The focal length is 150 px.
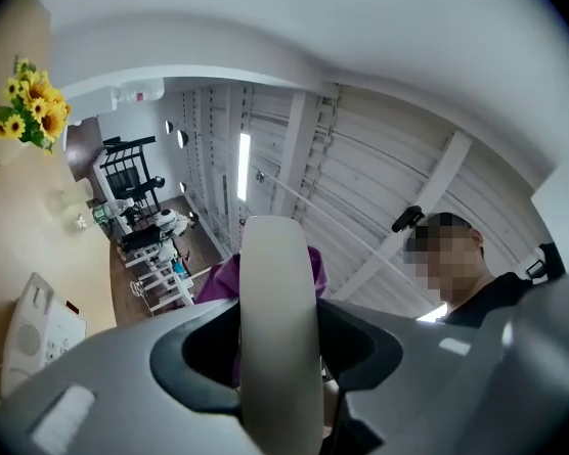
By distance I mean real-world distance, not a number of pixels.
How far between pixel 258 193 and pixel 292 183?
1.349 metres

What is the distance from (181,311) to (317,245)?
2754 mm

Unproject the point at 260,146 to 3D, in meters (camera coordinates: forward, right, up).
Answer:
(2.813, -0.462, 1.601)

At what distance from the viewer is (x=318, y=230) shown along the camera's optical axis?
8.432ft

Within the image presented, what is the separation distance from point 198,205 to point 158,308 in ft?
12.098

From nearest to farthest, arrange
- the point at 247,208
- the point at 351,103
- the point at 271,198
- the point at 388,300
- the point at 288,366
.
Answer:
the point at 288,366, the point at 351,103, the point at 388,300, the point at 271,198, the point at 247,208

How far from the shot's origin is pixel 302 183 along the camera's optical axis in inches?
96.73

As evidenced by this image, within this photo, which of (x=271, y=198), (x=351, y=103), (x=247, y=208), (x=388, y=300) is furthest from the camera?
(x=247, y=208)

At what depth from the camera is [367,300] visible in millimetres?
2232

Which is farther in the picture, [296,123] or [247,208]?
[247,208]

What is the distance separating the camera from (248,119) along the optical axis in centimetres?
274.5

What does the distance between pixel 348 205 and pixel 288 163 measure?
1013 mm

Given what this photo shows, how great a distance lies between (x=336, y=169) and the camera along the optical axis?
1964 mm

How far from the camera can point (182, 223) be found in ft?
8.677

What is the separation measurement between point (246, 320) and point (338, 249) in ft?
8.219

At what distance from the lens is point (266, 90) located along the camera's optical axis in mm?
2150

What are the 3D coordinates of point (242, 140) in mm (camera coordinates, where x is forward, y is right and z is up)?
(2151, -647, 1355)

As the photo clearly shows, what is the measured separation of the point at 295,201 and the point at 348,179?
102.5 cm

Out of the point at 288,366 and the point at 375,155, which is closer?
the point at 288,366

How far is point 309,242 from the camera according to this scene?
2.849 m

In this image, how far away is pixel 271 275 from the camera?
93 mm

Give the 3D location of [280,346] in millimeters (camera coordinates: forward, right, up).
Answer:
(73, -1, -65)
